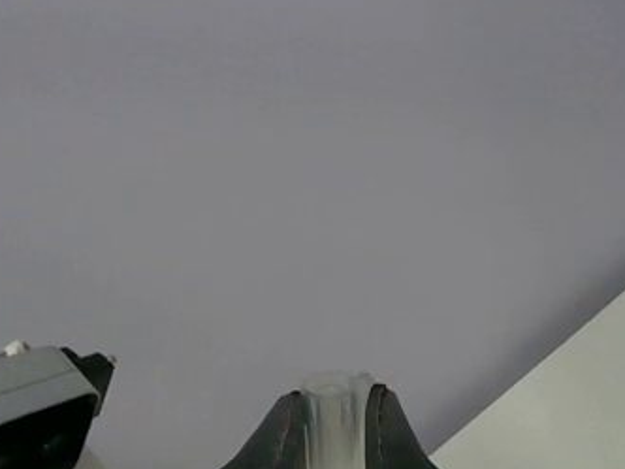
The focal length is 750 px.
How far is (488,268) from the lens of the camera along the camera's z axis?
61.8cm

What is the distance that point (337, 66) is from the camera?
54.4cm

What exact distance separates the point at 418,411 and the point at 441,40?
0.313m

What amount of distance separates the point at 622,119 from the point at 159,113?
363 millimetres

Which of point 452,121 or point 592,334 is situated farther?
point 592,334

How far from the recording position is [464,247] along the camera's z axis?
1.992 ft

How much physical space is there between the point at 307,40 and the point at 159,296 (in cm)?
21.6

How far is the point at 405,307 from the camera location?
614 millimetres

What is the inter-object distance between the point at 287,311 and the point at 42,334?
183 millimetres

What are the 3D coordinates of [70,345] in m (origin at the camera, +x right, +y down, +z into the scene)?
(-0.180, 0.084, 0.565)

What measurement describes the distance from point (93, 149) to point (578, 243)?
39.6cm

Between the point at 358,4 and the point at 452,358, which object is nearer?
the point at 358,4

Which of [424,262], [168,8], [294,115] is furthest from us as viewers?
[424,262]

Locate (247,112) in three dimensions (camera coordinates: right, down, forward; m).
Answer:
(-0.045, -0.085, 0.541)

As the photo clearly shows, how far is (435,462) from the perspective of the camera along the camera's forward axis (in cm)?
63.0

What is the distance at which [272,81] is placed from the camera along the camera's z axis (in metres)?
0.538

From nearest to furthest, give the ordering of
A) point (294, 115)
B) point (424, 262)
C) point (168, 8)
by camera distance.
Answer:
point (168, 8)
point (294, 115)
point (424, 262)

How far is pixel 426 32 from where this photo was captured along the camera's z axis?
0.549m

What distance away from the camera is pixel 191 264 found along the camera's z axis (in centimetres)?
56.6

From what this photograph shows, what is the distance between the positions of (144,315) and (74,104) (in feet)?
0.524

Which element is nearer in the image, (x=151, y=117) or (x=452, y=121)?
(x=151, y=117)

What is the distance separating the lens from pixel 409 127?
1.862 ft

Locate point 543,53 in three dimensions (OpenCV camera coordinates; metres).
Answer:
(0.176, -0.137, 0.570)
